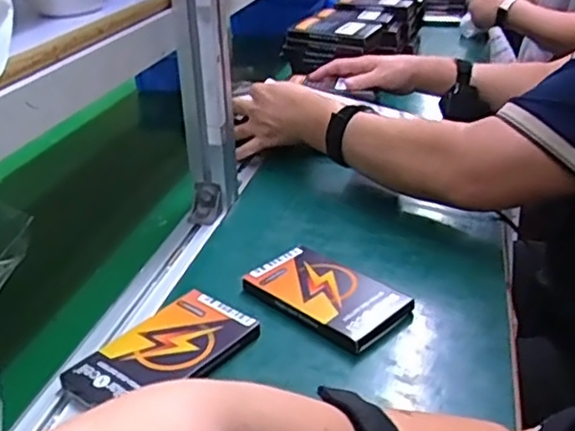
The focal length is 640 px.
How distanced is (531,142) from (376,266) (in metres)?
0.184

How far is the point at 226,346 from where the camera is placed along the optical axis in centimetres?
50.7

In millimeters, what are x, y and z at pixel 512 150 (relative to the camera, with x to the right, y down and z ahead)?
(206, -59, 580)

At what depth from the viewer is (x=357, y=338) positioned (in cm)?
50.2

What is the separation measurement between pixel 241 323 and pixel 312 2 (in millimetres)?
992

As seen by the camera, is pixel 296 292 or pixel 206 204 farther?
pixel 206 204

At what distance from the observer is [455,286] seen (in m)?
0.576

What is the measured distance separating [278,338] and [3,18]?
32.8 centimetres

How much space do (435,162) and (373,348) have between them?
0.207m

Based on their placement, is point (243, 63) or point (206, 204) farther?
point (243, 63)

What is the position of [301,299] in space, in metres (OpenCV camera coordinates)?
(0.012, 0.071, 0.546)

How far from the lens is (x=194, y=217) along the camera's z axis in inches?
27.46

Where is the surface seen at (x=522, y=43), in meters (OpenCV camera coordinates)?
(0.483, -0.353, 1.300)

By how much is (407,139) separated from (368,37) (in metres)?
0.369

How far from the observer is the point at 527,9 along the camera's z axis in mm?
1161

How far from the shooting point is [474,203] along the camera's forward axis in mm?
622

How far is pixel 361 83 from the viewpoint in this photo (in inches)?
36.20

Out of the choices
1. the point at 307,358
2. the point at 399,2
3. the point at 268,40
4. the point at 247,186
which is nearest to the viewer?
the point at 307,358

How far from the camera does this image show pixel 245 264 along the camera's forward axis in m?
0.645

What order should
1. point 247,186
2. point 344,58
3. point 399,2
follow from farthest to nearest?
point 399,2 → point 344,58 → point 247,186

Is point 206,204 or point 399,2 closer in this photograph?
point 206,204

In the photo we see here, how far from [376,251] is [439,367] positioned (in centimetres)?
17.4

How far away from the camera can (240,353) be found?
1.697 ft
